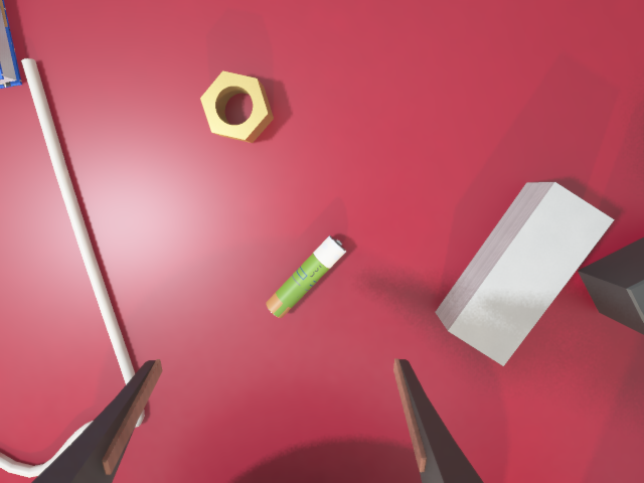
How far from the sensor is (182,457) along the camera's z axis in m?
0.212

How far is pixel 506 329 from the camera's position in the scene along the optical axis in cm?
16.6

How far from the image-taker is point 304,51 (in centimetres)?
18.2

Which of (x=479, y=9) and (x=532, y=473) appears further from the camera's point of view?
(x=532, y=473)

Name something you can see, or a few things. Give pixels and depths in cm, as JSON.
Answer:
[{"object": "block", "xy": [521, 269], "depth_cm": 16.2}, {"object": "battery", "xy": [306, 277], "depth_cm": 18.4}, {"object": "nut", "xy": [222, 96], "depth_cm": 17.8}]

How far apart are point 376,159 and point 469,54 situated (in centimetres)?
5.9

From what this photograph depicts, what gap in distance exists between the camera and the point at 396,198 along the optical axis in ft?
0.614

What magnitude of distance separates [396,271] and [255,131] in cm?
9.0

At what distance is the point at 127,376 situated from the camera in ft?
0.664

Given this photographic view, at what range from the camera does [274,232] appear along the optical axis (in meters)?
0.193

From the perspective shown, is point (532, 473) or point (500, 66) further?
point (532, 473)

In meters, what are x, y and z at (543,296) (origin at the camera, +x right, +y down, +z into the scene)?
(0.088, 0.022, 0.163)

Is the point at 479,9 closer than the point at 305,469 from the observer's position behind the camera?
Yes

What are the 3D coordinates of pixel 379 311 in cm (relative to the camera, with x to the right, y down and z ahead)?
(2.7, 3.3, 19.5)

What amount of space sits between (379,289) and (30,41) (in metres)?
0.198

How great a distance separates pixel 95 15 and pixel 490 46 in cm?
17.6

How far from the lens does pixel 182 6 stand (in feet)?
0.599

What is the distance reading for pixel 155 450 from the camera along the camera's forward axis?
212mm
